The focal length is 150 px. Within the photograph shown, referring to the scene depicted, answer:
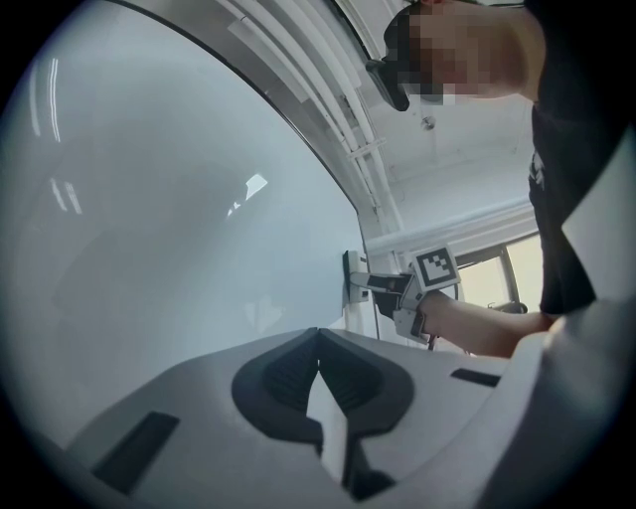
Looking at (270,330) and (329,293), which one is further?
(329,293)

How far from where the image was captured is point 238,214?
130 mm

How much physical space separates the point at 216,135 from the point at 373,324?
1.805 ft

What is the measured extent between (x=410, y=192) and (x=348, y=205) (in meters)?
2.173

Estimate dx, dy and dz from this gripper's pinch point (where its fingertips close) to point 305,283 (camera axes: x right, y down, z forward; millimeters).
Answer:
(-25, -14, 85)

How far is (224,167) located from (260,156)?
69 mm

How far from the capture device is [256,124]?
17.7 cm

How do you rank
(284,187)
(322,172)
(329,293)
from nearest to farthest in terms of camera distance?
(284,187)
(329,293)
(322,172)

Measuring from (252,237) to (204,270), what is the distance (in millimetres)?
58

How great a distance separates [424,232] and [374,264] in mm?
826

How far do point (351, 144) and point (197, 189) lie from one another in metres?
1.607

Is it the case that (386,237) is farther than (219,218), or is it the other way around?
(386,237)

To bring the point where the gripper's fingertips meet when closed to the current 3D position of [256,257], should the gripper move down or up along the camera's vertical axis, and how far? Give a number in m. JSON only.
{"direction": "up", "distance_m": 0.050}

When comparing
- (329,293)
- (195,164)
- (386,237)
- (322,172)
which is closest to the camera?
(195,164)

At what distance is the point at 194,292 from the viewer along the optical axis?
8.4 cm

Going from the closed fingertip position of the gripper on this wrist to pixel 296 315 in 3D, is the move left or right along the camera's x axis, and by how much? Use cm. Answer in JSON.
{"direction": "left", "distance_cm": 3.4}

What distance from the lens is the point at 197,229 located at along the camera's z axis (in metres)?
0.095

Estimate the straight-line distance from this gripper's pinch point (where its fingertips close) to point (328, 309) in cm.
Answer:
12.4

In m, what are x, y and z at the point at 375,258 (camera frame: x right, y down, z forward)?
(0.814, 0.072, 2.089)

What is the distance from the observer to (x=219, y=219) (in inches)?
4.42

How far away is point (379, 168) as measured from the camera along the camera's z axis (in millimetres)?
1567

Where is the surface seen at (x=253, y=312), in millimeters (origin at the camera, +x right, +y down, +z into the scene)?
(-57, 52, 121)

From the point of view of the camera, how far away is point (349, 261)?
1.025 feet

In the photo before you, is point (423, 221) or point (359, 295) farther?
point (423, 221)

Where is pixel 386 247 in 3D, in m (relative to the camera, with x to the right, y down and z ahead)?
(0.823, -0.085, 1.743)

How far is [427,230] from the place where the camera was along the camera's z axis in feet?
4.792

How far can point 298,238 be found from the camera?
0.680ft
